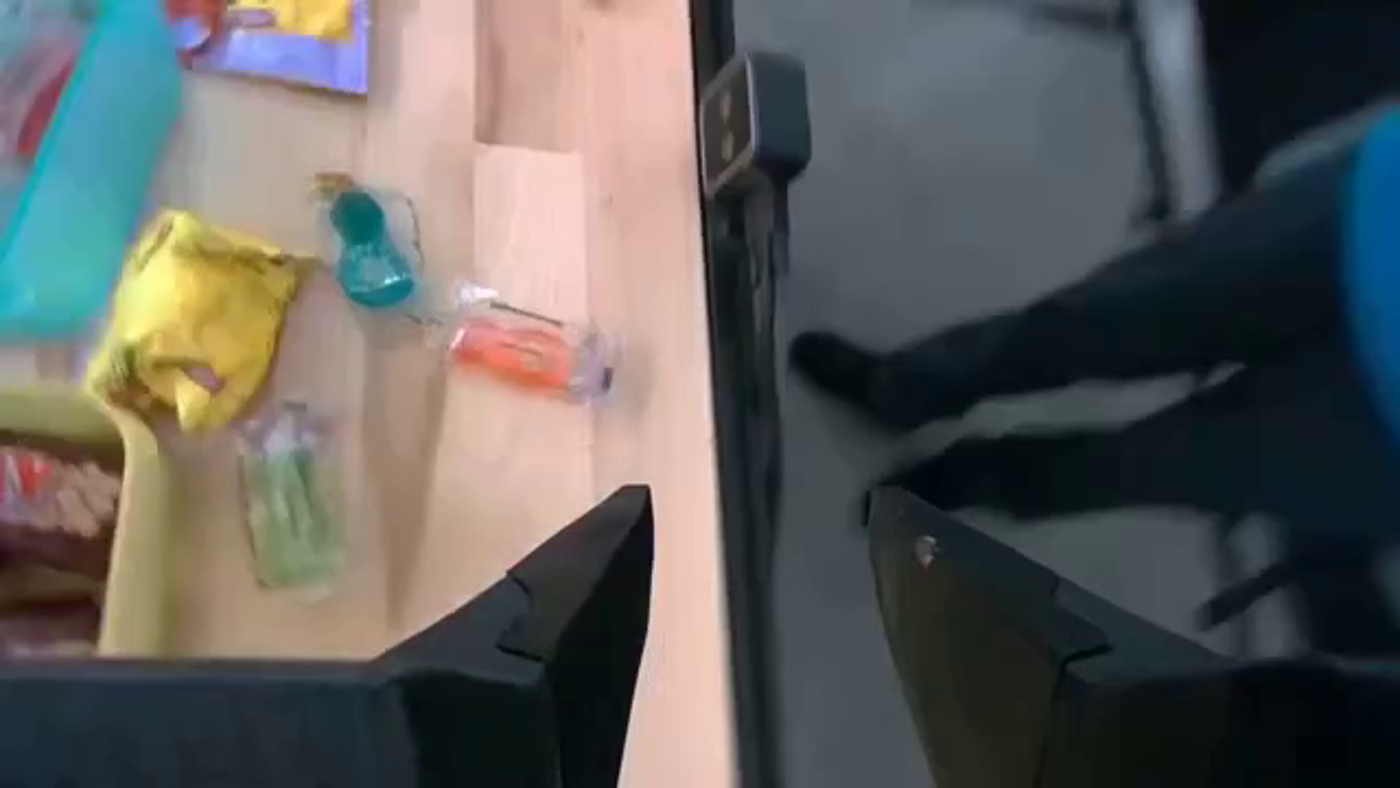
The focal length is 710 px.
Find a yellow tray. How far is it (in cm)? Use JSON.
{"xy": [55, 412], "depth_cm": 19.7}
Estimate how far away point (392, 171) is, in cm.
26.8
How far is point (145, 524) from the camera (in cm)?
19.4
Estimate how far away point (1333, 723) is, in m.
0.037
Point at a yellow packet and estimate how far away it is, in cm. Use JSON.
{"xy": [206, 287], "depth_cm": 22.2}
